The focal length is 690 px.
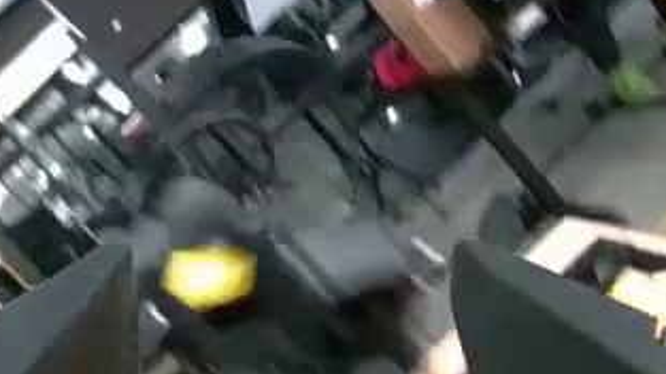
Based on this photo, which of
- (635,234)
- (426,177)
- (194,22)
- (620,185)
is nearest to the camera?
(635,234)

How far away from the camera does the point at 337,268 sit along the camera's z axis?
262 mm

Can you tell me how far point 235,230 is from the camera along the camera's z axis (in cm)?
29.1

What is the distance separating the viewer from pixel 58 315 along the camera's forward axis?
2.96 inches

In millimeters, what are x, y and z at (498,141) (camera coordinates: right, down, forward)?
(649, -188, 2876)

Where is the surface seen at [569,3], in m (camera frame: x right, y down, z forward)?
(0.950, -0.757, 2.940)

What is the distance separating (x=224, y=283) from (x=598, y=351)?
0.698 feet

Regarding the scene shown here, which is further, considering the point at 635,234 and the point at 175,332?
the point at 635,234

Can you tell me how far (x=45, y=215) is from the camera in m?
3.353

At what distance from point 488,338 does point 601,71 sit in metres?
3.436

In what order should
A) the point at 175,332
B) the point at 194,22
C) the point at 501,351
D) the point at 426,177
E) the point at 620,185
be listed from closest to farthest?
1. the point at 501,351
2. the point at 175,332
3. the point at 620,185
4. the point at 194,22
5. the point at 426,177

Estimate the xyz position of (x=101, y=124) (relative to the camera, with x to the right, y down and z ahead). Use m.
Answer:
(-1.196, -0.323, 3.421)

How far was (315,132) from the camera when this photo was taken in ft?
12.223

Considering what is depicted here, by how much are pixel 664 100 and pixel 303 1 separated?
1721mm

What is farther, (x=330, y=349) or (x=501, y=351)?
(x=330, y=349)

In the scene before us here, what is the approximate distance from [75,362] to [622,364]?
5.6 cm

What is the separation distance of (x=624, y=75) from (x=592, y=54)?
16.8 cm

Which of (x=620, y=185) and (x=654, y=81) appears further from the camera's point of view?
(x=654, y=81)

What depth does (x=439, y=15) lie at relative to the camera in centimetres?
240.4

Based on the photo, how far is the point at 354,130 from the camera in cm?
374.9

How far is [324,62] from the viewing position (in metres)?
3.657

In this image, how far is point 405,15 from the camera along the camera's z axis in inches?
96.82

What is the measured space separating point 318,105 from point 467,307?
361.3cm
